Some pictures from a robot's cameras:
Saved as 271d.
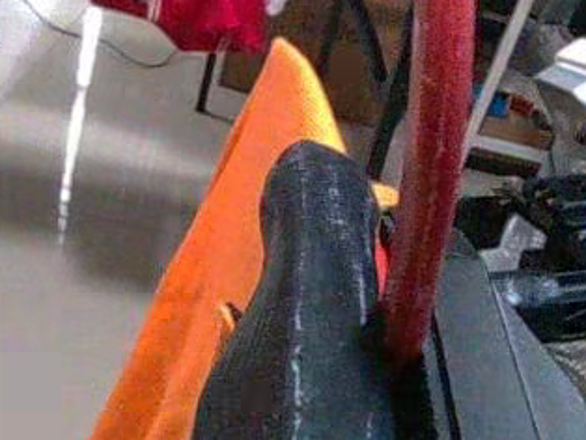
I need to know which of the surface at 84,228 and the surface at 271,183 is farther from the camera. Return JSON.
{"result": "surface at 84,228"}
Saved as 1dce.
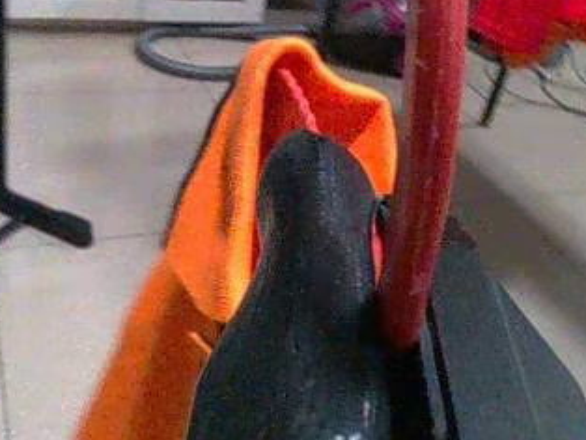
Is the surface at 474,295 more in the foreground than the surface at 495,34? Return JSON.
{"result": true}
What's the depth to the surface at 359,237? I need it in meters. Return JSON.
{"result_m": 0.075}
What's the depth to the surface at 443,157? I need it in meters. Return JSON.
{"result_m": 0.060}
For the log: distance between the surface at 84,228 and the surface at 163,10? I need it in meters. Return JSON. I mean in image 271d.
{"result_m": 0.590}
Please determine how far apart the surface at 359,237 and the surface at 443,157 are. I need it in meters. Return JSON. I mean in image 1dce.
{"result_m": 0.017}
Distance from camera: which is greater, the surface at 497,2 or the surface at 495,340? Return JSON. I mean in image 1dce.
{"result": "surface at 497,2"}
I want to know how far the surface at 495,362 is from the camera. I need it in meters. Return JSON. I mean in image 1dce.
{"result_m": 0.064}
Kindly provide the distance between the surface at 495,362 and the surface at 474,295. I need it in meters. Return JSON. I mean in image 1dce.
{"result_m": 0.009}
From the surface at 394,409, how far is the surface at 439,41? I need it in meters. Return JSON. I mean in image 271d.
{"result_m": 0.031}
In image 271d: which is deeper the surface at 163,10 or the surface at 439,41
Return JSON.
{"result": "surface at 163,10"}
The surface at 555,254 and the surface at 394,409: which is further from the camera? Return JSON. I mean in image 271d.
{"result": "surface at 555,254"}
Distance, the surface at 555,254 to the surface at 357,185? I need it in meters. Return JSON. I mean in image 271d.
{"result_m": 0.215}
